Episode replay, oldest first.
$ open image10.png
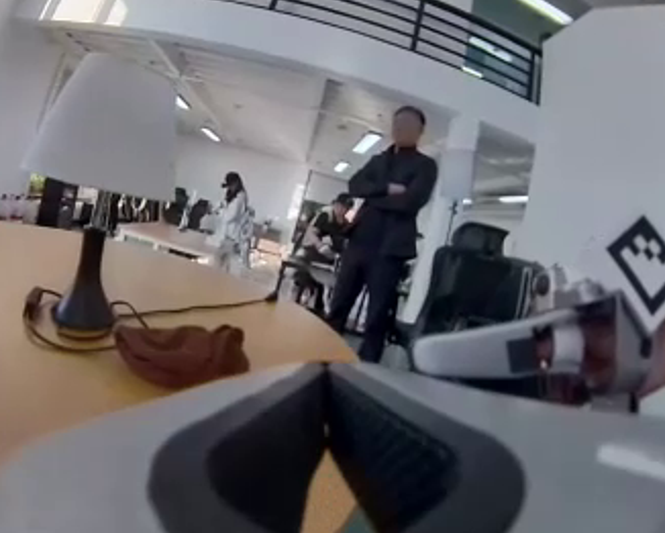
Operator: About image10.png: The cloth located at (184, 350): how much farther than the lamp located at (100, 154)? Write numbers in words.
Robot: seven centimetres
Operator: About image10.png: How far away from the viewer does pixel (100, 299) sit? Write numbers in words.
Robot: thirty-six centimetres
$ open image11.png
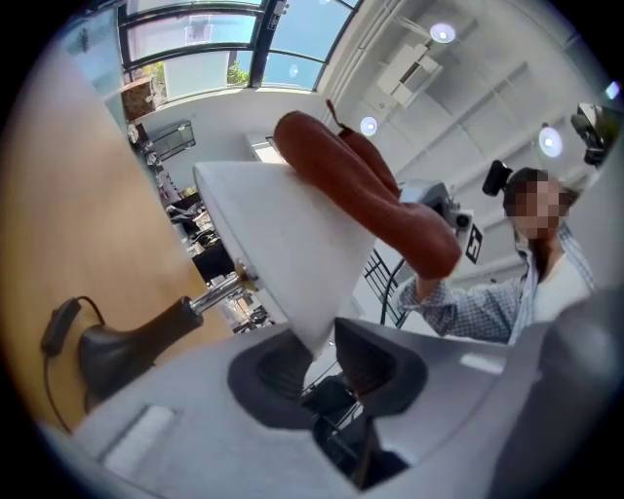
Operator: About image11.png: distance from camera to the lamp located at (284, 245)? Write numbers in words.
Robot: nine centimetres
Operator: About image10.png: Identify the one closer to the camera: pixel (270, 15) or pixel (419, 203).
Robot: pixel (419, 203)
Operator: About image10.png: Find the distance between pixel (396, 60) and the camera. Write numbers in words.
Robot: two hundred thirty-seven centimetres
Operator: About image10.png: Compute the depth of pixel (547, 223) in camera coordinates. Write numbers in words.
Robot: two hundred thirty-one centimetres
